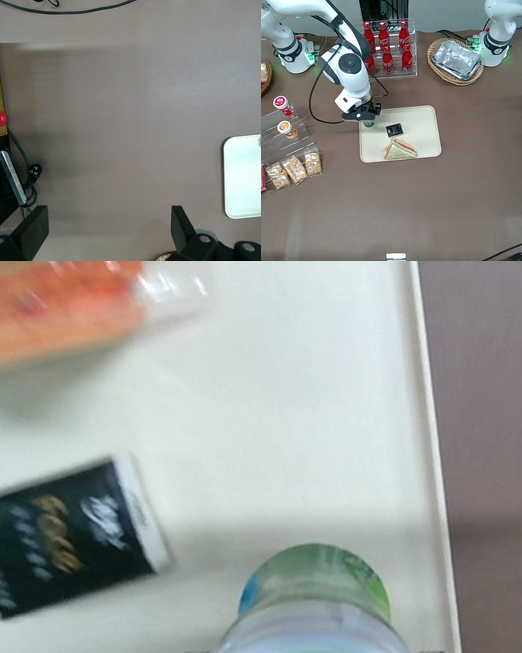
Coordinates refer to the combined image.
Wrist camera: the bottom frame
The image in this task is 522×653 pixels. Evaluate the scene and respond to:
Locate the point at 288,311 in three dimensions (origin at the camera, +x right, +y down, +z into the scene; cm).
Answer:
(1.3, -6.5, 27.4)

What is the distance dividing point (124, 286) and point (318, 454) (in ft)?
0.35

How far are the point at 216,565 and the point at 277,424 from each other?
72 millimetres

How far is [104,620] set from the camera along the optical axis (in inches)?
11.80

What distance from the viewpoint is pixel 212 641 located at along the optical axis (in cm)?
29.3

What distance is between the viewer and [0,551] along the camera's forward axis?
0.27m

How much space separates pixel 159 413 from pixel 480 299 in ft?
0.51

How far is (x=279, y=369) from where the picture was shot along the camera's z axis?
27.7 centimetres

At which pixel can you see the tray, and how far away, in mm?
(321, 373), 275 mm

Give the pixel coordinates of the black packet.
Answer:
(60, 535)

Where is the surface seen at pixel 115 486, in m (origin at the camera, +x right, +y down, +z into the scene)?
(-0.059, 0.013, 0.264)

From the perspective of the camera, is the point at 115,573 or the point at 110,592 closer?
the point at 115,573

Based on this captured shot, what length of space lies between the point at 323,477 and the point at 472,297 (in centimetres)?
10.6

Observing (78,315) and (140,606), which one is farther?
(140,606)

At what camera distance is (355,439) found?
0.902ft

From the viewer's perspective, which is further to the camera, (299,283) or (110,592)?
(110,592)

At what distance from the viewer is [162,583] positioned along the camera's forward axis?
0.965 ft

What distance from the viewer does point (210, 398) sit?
11.14 inches

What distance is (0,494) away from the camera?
26.9cm
